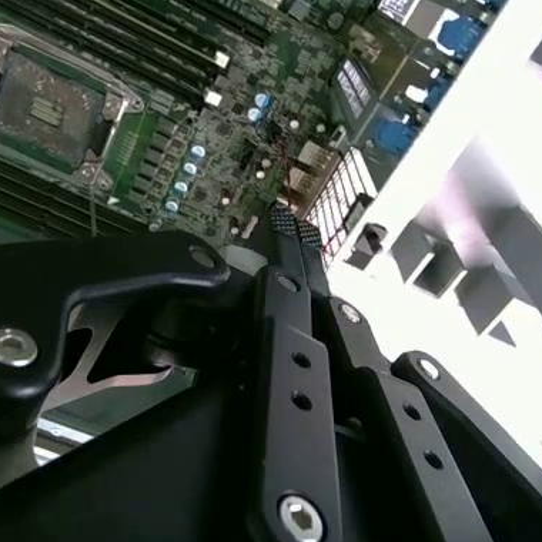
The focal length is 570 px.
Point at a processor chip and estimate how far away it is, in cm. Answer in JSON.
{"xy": [47, 111], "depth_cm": 33.9}
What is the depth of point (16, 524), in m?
0.056
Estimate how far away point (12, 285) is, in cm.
8.3
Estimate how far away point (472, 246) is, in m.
0.395
